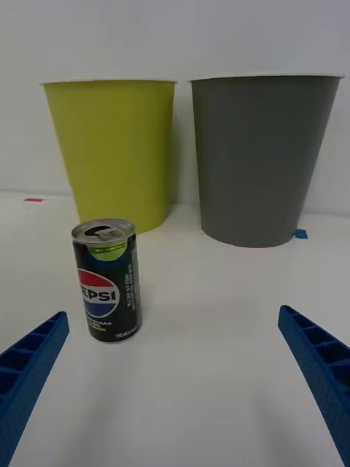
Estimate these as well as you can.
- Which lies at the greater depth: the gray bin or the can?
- the gray bin
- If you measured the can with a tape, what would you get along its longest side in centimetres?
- 11.0 centimeters
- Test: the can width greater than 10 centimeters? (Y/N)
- N
